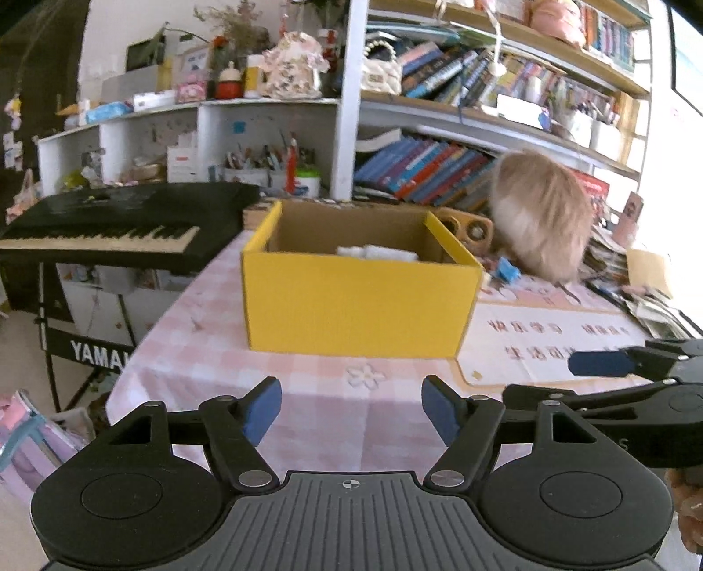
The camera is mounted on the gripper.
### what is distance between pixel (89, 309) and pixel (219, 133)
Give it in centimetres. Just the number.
88.1

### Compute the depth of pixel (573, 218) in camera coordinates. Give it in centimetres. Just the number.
55.3

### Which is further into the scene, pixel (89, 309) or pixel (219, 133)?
pixel (89, 309)

